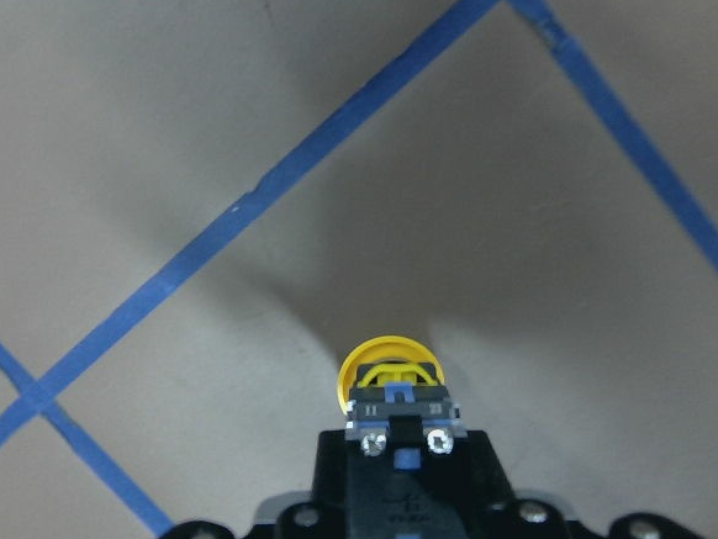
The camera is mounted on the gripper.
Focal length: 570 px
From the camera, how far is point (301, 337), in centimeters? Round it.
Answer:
About 23 cm.
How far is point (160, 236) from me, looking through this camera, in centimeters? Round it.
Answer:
About 22 cm.
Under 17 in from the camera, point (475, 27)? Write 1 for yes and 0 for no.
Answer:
1
